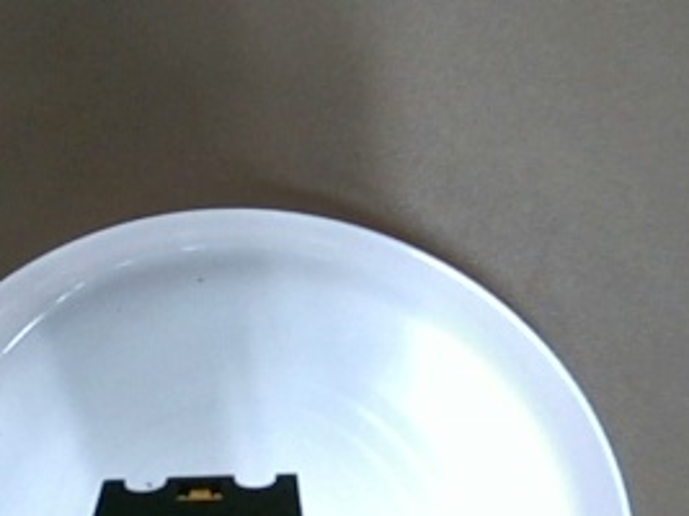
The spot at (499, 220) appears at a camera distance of 23.7 centimeters.
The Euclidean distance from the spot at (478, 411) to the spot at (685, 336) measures 5.3 centimeters.
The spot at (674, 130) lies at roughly 23.6 centimeters from the camera.
